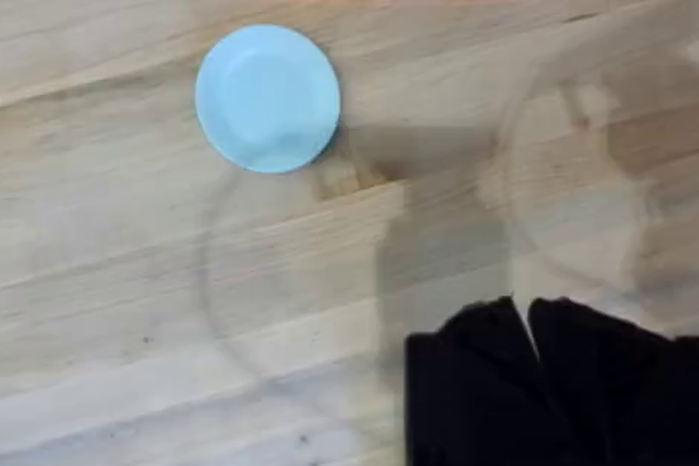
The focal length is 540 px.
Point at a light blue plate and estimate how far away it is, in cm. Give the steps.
Position in the image: (266, 80)
Opposite edges: (195, 99), (339, 99)
Apparent size = 339 - 195 = 144 px
Actual size ≈ 11.4 cm
Distance from the camera = focal length × actual size / apparent size = 540 × 11.4 / 144 = 42.8 cm
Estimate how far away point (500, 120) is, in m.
0.45
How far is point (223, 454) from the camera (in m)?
0.48
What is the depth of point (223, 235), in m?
0.45
